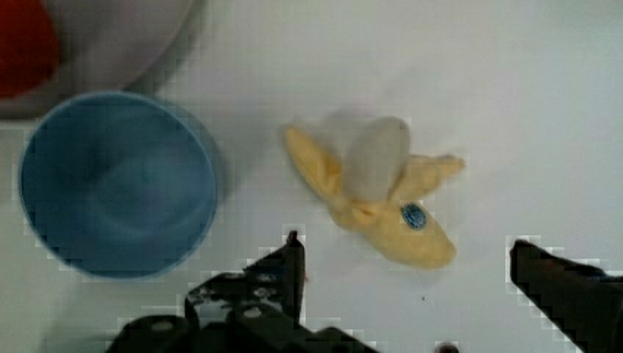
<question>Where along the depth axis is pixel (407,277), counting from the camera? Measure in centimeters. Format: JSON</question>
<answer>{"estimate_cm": 30.5}</answer>
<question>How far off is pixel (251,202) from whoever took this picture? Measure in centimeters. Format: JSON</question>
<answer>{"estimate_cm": 31.9}</answer>
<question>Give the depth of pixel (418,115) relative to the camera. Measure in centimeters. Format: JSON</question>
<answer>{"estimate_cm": 32.0}</answer>
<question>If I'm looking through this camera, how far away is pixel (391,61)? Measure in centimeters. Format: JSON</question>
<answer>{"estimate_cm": 32.2}</answer>
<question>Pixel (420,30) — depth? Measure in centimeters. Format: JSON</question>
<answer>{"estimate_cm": 32.2}</answer>
